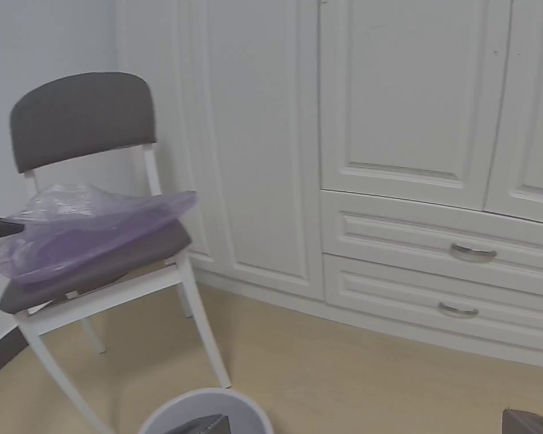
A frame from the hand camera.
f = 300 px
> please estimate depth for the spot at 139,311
The camera is 112.3 cm from the spot at 139,311.
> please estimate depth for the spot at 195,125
The camera is 92.8 cm from the spot at 195,125.
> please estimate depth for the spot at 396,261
The camera is 70.3 cm from the spot at 396,261.
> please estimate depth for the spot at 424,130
The camera is 57.1 cm from the spot at 424,130.
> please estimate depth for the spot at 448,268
The camera is 62.5 cm from the spot at 448,268.
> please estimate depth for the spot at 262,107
The camera is 77.6 cm from the spot at 262,107.
